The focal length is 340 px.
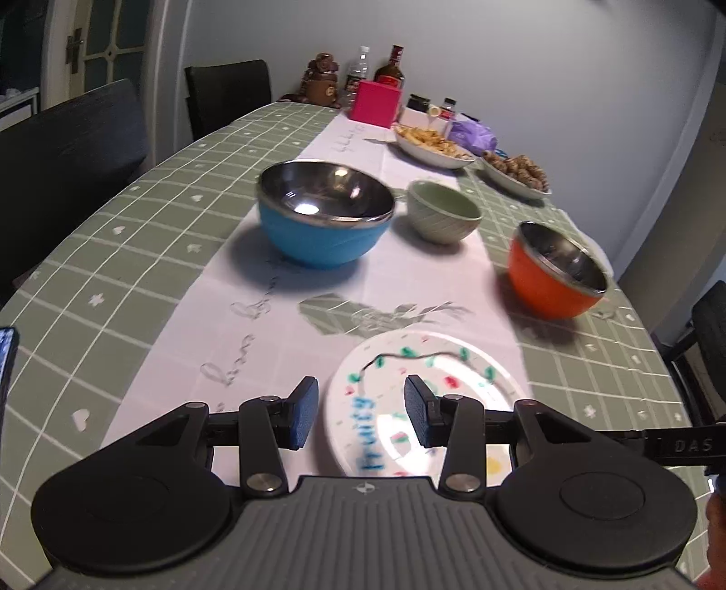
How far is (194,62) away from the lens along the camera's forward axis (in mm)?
888

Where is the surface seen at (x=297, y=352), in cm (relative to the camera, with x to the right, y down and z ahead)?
(-4.7, 3.5, 23.7)

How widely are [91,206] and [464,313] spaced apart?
55.4 centimetres

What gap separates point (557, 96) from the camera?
905 millimetres

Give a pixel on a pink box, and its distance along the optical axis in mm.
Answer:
[376, 102], 801 mm

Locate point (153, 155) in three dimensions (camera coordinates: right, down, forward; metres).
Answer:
(-0.888, -0.623, 1.127)

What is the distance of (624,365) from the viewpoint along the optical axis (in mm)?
326

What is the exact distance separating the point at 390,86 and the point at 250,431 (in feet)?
3.27

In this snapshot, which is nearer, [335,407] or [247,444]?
[247,444]

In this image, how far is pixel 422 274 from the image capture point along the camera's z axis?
0.35 m

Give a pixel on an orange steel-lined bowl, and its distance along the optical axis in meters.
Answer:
[556,277], 0.289 meters

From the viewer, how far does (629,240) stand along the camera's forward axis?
1.24 meters

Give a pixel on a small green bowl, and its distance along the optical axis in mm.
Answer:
(442, 218), 358 mm

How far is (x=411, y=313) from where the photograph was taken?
0.30 metres

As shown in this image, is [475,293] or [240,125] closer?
[475,293]

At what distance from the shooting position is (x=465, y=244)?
1.402 ft

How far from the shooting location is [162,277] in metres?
0.25

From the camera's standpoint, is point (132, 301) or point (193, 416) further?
point (132, 301)

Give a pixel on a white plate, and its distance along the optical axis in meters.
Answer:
(386, 363), 0.229 meters

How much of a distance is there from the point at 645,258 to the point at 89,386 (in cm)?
306.3

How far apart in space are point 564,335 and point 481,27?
1054 millimetres

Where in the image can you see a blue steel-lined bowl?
[325, 218]
